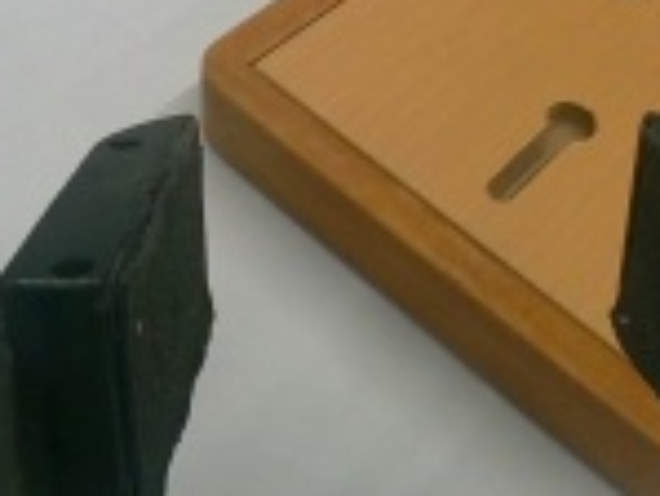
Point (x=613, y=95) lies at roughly 7.3 inches from the camera.
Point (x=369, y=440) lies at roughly 6.5 inches from the camera.
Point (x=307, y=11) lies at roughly 7.4 inches from the camera.
